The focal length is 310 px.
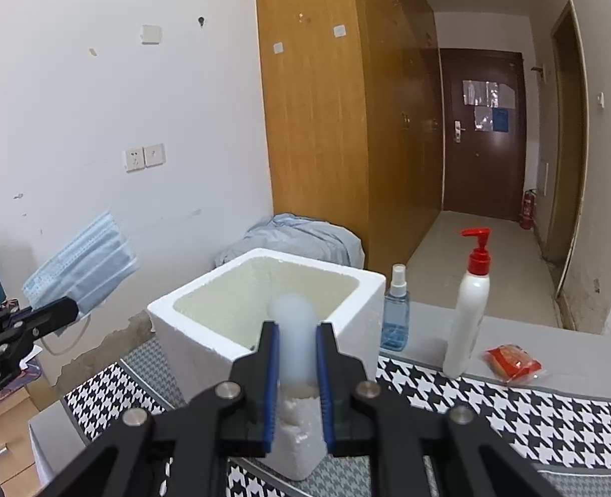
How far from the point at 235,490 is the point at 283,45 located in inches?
67.60

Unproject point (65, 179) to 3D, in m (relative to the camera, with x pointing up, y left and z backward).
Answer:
(0.240, 0.821, -0.798)

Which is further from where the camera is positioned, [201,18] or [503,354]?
[201,18]

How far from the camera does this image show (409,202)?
2.15 metres

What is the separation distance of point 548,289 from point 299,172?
197.5 centimetres

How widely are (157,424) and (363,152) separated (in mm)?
1429

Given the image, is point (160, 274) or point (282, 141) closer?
point (160, 274)

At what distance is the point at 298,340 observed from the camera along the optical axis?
120 mm

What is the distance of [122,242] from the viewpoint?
19.2cm

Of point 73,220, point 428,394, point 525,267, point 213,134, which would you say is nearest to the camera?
point 428,394

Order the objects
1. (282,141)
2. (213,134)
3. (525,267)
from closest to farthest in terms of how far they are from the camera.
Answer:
1. (213,134)
2. (282,141)
3. (525,267)

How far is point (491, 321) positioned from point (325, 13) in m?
1.47

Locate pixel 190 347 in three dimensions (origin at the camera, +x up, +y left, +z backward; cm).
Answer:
(-8.2, 9.6, -23.5)

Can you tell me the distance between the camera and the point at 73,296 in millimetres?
168

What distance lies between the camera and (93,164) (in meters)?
0.88

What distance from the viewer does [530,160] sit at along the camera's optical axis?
9.055 feet

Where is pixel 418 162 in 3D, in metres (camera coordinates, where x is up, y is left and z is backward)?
(0.682, -0.899, -2.254)

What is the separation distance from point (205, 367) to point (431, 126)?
304.1cm

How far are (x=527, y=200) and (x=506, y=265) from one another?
1.28 metres

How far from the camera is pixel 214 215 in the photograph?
1.42 meters

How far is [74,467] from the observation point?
41 millimetres

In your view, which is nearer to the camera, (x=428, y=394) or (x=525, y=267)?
(x=428, y=394)

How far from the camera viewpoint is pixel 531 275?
195.3 cm
